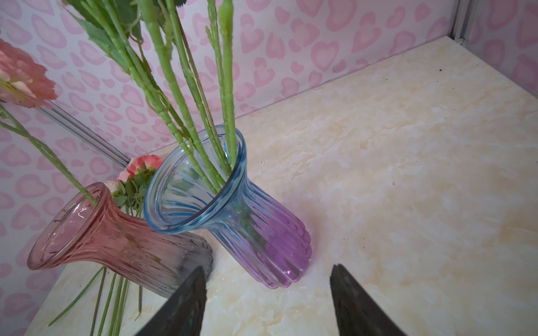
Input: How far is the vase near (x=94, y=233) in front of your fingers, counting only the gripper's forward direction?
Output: 0.09 m more.
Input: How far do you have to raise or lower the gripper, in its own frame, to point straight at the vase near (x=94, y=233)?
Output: Move the gripper 0.06 m down.
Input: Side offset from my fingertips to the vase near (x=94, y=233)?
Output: Should be 0.19 m to the left.
